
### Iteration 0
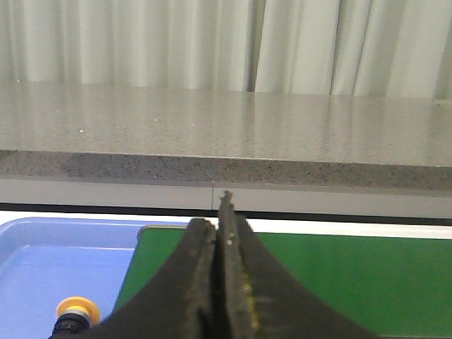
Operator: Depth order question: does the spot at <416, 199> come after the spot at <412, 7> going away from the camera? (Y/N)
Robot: N
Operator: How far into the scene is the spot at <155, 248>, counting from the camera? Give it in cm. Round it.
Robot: 41 cm
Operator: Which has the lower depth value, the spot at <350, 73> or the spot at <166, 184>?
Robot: the spot at <166, 184>

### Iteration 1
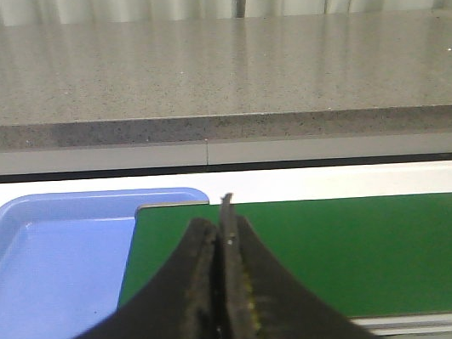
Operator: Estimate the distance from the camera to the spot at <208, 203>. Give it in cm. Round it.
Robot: 45 cm
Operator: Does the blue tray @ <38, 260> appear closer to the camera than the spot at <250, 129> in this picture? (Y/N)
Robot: Y
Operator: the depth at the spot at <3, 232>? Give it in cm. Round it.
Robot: 50 cm
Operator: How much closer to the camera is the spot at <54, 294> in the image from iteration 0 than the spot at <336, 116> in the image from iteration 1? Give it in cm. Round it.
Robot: 16 cm
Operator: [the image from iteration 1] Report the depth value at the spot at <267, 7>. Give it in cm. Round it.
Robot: 105 cm

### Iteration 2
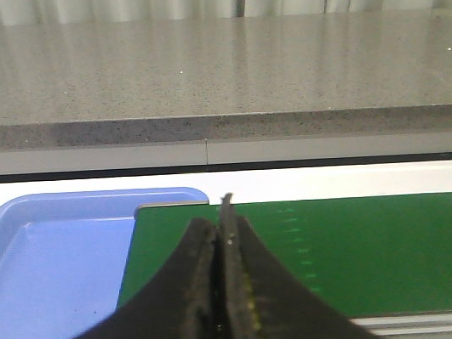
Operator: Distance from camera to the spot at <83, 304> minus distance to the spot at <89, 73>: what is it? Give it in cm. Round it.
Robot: -32 cm
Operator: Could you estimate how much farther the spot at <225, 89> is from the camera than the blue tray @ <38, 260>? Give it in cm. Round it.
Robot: 19 cm

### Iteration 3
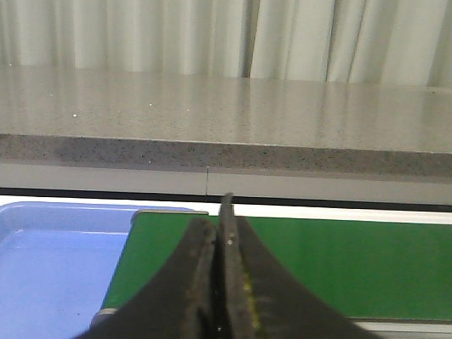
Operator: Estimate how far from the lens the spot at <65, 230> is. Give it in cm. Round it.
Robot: 53 cm
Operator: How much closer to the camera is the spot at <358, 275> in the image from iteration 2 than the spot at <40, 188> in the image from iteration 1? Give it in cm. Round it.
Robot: 24 cm
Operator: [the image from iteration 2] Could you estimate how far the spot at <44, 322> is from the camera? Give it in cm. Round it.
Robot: 41 cm
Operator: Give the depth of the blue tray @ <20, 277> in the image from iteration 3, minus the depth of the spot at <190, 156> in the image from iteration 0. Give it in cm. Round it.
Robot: -16 cm
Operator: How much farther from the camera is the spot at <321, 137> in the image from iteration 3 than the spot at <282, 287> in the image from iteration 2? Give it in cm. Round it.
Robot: 58 cm
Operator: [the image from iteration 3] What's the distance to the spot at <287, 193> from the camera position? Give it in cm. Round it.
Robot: 64 cm
